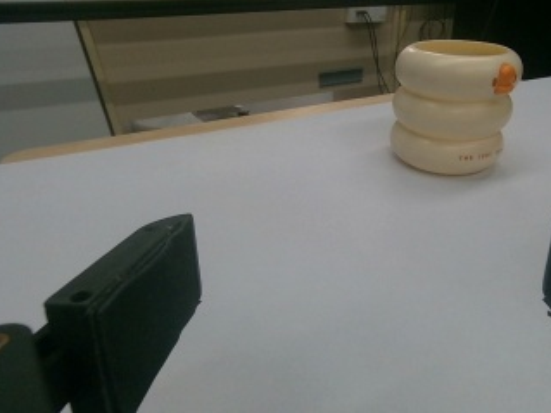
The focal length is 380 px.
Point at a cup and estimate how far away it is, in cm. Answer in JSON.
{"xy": [456, 106], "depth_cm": 29.4}
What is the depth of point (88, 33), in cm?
115.9
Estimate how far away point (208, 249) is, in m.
0.244
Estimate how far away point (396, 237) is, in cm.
25.6
